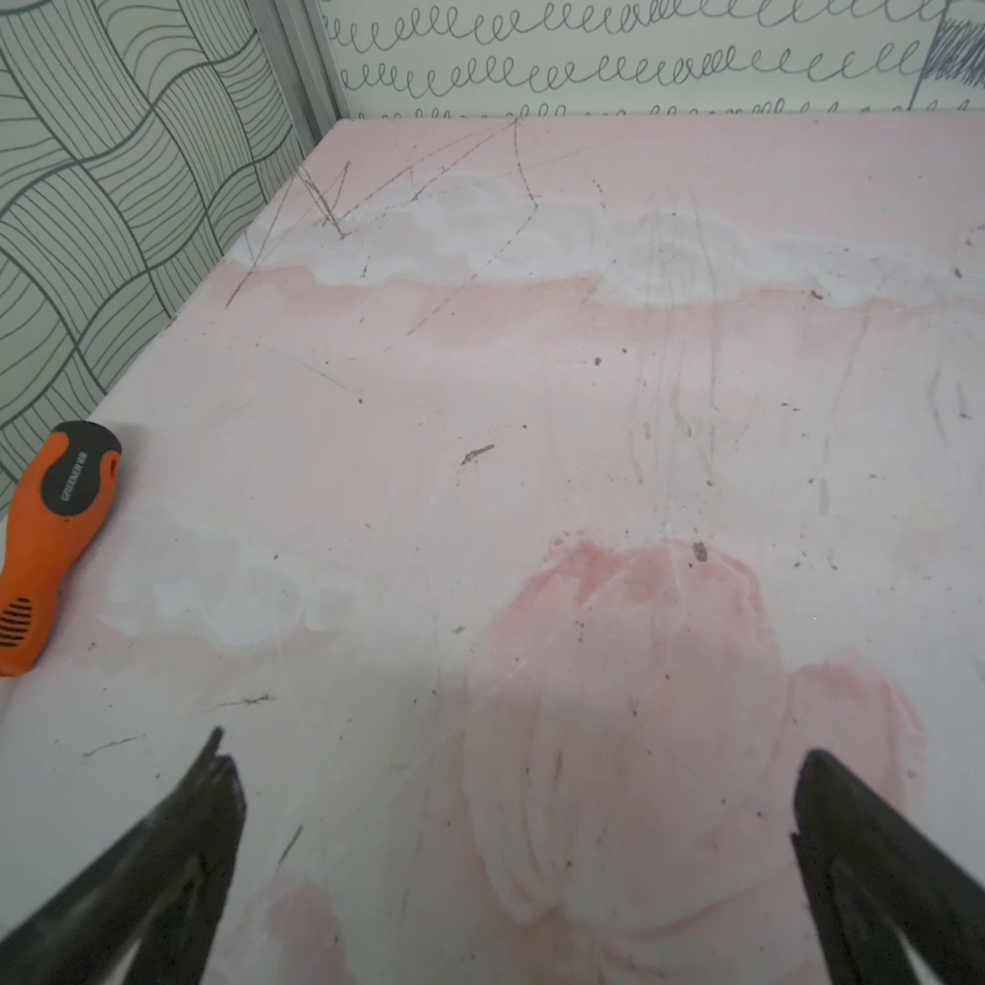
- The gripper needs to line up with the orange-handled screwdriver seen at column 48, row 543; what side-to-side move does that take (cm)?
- left by 15.5 cm
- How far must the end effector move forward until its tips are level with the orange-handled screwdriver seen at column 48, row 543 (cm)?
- ~9.4 cm
